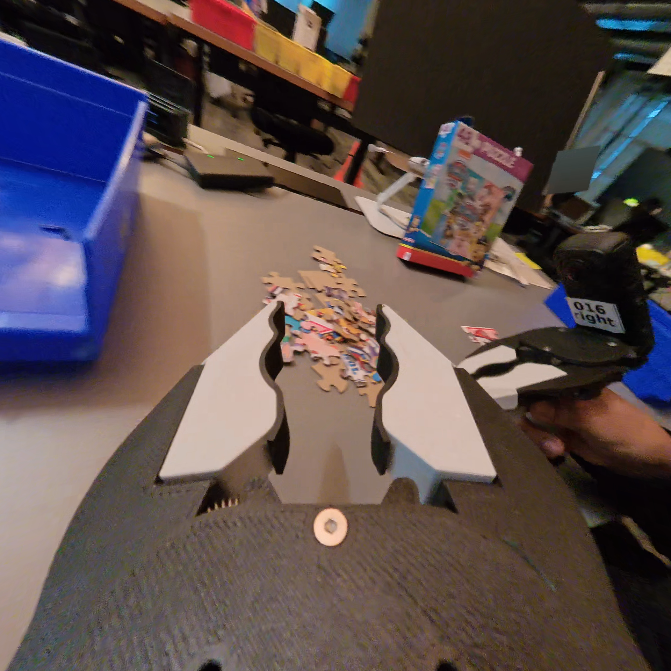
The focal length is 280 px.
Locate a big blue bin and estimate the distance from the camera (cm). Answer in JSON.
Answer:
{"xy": [72, 203], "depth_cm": 29.0}

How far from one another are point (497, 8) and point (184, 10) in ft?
5.929

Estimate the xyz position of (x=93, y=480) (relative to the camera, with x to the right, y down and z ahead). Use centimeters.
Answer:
(-13.1, 7.9, 15.2)

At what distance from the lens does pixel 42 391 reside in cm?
17.2

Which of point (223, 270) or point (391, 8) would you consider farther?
point (391, 8)

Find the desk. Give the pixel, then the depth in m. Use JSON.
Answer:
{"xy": [225, 236], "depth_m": 0.357}

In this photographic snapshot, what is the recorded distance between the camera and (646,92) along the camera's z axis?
4.992 metres

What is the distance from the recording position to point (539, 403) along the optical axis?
239mm

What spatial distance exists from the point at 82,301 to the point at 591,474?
1.665ft

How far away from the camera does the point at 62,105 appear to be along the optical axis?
28.1 centimetres

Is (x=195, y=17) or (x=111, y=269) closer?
(x=111, y=269)

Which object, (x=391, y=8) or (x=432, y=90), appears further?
(x=432, y=90)

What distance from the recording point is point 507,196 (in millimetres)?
504

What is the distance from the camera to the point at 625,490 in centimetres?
27.2

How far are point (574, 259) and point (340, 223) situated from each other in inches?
15.44

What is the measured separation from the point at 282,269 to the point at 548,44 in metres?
0.599

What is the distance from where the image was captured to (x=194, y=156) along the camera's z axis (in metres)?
0.422

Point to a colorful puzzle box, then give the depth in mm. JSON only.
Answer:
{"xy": [468, 203], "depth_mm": 484}

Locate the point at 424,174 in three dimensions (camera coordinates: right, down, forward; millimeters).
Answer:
(151, -273, 478)

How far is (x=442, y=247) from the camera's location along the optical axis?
19.97 inches
